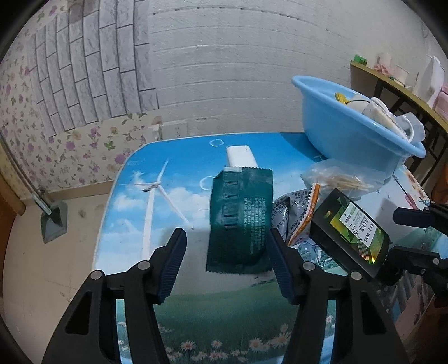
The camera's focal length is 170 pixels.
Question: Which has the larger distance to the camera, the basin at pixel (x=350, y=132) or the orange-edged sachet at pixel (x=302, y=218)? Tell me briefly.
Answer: That would be the basin.

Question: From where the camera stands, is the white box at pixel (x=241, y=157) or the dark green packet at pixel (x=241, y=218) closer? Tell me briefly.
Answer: The dark green packet is closest.

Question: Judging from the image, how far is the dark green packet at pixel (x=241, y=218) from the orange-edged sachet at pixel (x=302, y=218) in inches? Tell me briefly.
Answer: Approximately 1.8 inches.

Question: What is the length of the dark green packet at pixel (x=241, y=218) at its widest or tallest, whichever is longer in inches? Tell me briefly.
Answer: Roughly 3.4 inches.

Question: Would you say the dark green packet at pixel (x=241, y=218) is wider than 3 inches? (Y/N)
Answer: N

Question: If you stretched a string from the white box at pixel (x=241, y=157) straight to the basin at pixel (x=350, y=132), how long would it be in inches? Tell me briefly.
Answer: Approximately 5.1 inches.

